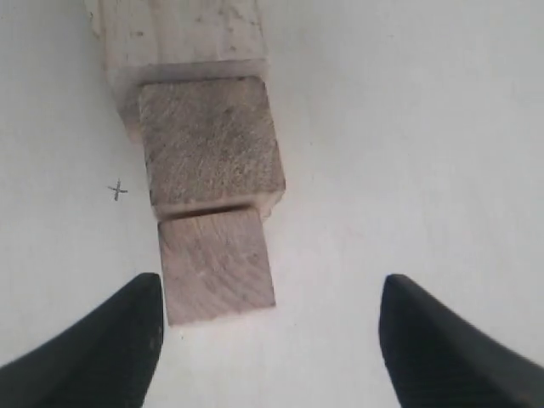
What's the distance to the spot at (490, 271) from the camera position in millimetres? 203
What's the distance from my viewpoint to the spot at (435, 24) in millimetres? 245
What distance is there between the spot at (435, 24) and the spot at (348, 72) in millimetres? 65
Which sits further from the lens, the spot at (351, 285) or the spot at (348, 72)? spot at (348, 72)
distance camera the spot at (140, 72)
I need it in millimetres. 146
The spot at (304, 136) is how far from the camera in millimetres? 213
